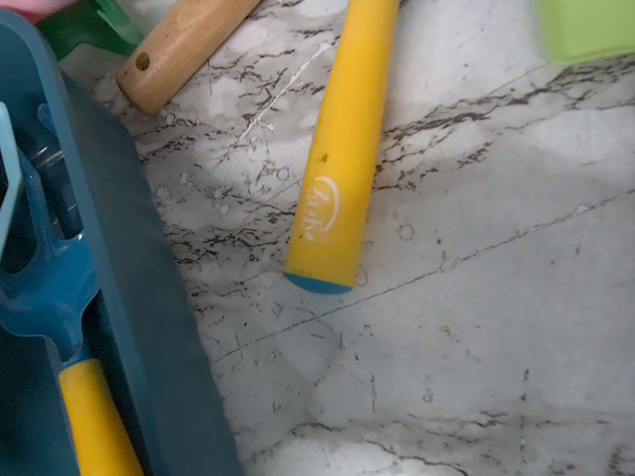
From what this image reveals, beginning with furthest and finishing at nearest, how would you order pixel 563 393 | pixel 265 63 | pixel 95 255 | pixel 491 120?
1. pixel 265 63
2. pixel 491 120
3. pixel 563 393
4. pixel 95 255

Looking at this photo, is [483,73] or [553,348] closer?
[553,348]

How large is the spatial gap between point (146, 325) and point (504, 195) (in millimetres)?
126

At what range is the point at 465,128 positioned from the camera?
17.3 centimetres

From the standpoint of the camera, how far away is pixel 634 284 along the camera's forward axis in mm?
151

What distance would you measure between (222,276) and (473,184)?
0.331ft

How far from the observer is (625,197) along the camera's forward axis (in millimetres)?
157

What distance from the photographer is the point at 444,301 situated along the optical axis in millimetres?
163

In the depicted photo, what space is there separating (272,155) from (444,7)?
8.1 cm

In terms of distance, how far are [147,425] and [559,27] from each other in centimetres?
17.2

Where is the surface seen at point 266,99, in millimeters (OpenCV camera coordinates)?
(-23, -55, 198)

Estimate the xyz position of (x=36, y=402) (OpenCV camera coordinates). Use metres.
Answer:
(-0.138, 0.075, 0.199)

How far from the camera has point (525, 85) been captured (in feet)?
0.563

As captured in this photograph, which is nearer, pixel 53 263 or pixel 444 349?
pixel 444 349

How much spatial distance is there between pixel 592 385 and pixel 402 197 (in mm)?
81

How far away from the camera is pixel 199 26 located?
19.1cm

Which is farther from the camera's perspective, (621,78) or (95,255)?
(621,78)

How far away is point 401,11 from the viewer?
0.621ft

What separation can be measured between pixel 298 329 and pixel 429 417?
5.5 cm

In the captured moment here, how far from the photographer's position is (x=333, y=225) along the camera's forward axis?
152 millimetres

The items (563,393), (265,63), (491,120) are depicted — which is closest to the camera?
(563,393)

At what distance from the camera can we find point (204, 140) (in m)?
0.203

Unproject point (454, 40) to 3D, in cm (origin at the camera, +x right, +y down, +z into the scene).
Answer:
(4.8, -6.7, 18.1)
